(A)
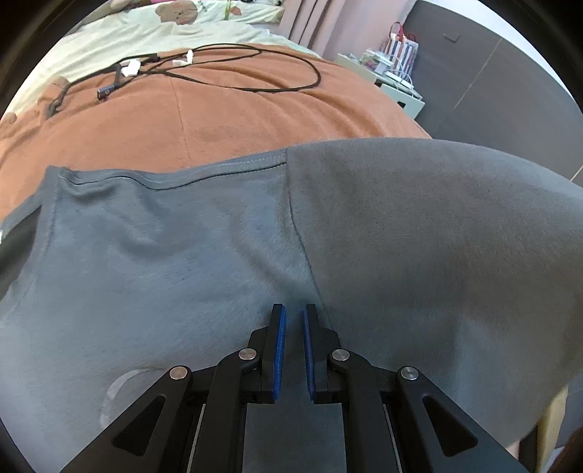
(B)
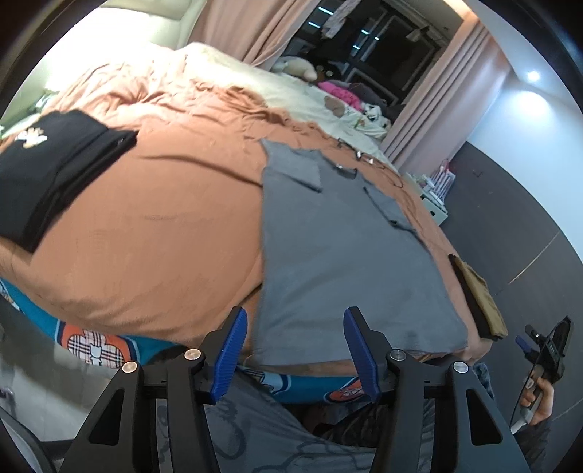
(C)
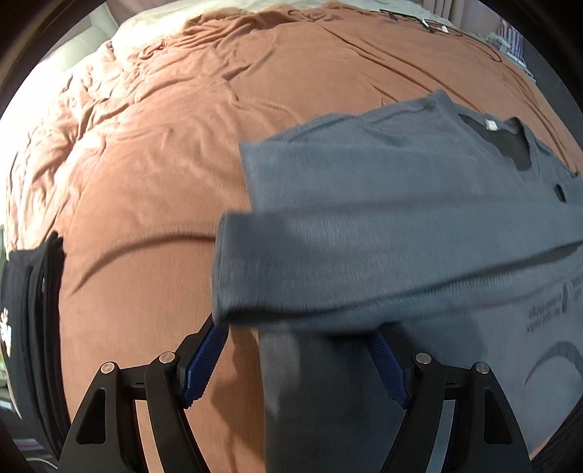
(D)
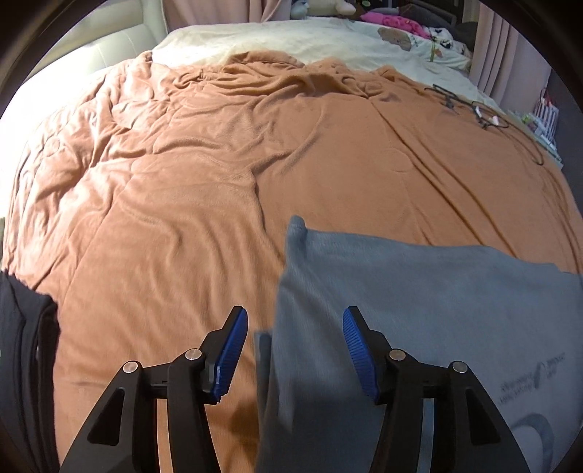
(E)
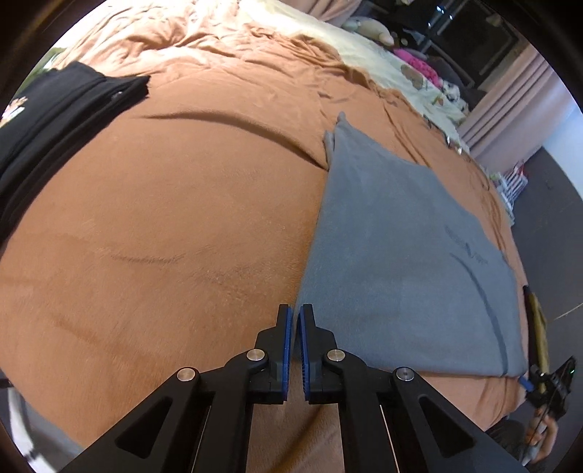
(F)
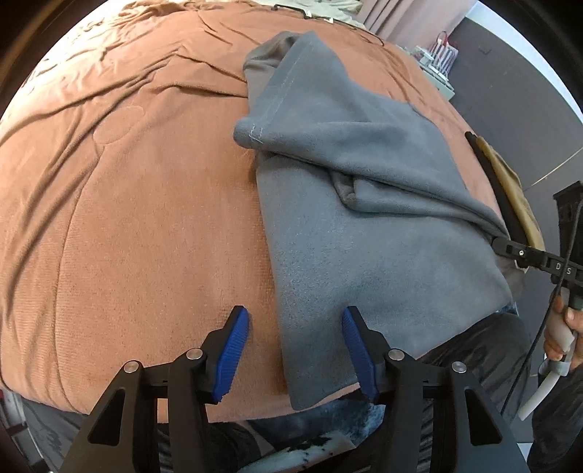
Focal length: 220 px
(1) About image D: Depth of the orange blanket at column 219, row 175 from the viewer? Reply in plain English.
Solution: About 9.7in from the camera.
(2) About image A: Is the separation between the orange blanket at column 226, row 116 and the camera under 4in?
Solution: no
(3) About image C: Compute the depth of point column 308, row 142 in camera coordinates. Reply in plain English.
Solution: Estimated at 6.0in.
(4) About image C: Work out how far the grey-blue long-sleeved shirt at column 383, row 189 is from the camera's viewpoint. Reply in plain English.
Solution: That's 5.2in.
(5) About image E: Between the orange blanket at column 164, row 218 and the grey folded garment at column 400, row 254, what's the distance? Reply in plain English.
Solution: Best guess: 8.5in.
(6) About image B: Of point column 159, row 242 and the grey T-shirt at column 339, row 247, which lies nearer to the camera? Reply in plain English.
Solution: Point column 159, row 242 sits closer.
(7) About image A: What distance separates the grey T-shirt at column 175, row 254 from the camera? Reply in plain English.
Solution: Estimated at 4.5in.
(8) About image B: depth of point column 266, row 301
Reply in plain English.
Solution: Somewhere near 9.4in.
